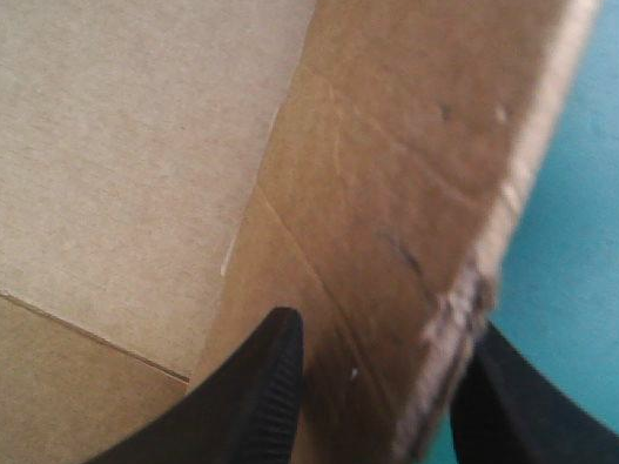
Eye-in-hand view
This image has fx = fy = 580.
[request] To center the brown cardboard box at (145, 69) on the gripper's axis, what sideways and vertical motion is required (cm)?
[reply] 7.5 centimeters left, 4.5 centimeters up.
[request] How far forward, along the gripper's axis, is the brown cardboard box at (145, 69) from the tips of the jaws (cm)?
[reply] 9.0 centimeters.
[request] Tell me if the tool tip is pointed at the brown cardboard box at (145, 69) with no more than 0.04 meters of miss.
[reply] No.
